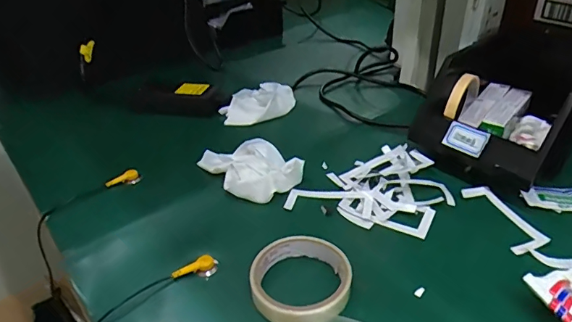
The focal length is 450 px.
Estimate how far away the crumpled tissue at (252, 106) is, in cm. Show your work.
Opposite edges: (220, 113), (293, 91)
True size ~ 12.4 cm
Apparent size = sqrt((293 - 220)**2 + (113 - 91)**2) = 76 px
Depth = focal length * true size / apparent size = 450 * 12.4 / 76 = 73.4 cm
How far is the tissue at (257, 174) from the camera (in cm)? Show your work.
Opposite edges: (207, 149), (286, 192)
True size ~ 11.3 cm
Apparent size = sqrt((286 - 207)**2 + (192 - 149)**2) = 90 px
Depth = focal length * true size / apparent size = 450 * 11.3 / 90 = 56.5 cm
